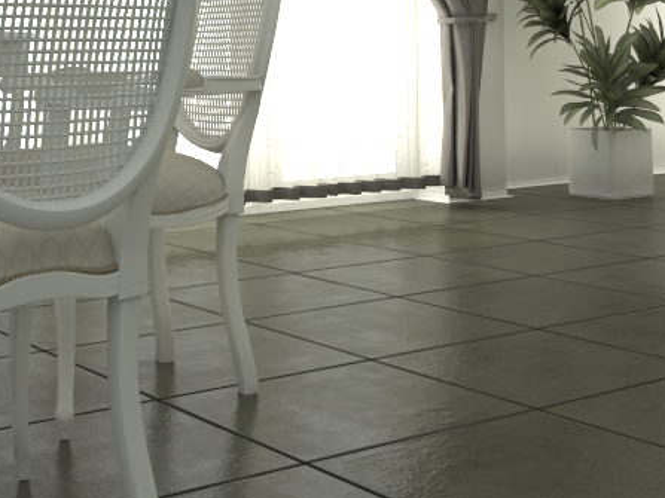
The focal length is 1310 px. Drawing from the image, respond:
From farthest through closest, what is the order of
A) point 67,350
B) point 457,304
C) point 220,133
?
point 457,304
point 220,133
point 67,350

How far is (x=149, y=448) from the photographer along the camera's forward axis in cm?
271

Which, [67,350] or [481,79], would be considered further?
[481,79]

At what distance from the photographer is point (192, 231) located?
5.83 meters

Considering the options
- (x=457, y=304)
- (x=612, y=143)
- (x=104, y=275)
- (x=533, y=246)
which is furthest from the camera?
(x=612, y=143)

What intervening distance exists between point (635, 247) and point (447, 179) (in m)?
1.41

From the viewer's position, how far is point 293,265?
4.89 meters

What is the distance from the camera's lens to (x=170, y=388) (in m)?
3.16

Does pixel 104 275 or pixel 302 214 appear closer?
pixel 104 275

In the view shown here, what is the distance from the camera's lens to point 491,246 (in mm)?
5306

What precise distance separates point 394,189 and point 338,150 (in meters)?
0.38

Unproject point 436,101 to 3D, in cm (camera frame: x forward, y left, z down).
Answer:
(660, -53, -74)

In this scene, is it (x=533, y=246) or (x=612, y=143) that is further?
(x=612, y=143)

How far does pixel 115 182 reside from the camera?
1.93 m

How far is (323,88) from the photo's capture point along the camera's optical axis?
20.0 feet

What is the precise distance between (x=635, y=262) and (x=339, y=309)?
137 cm

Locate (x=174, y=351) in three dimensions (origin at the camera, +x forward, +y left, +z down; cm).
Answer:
(354, 41, 26)

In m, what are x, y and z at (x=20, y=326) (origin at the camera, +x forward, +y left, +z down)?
(2.45, 0.57, 0.14)

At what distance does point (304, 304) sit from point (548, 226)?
6.56 feet

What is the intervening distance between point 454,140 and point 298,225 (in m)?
0.97

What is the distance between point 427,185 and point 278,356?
3.30 meters

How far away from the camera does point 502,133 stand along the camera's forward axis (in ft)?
22.8

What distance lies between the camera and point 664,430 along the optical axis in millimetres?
2794
